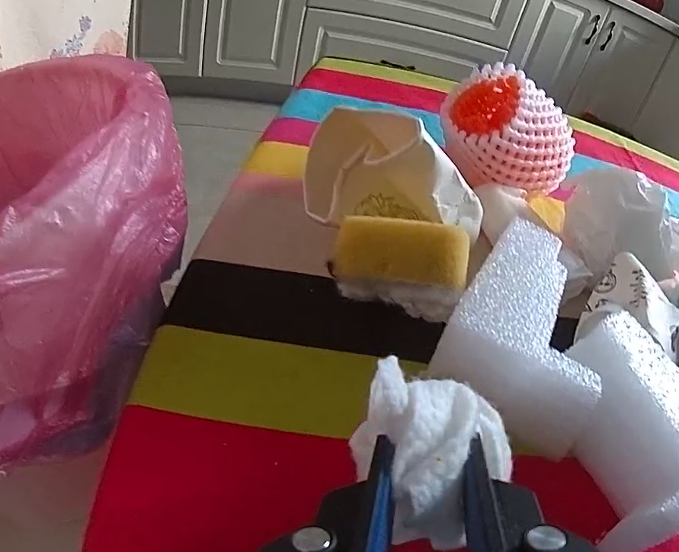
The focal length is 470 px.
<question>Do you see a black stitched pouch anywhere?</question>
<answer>no</answer>
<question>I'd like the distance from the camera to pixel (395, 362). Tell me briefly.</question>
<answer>The distance from the camera to pixel (395, 362) is 12.0cm.</answer>
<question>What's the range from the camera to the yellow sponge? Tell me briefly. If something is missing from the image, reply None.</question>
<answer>From the lens, the yellow sponge is about 17.6cm away.</answer>
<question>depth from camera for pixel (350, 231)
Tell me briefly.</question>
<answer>The z-distance from the camera to pixel (350, 231) is 18.1cm.</answer>
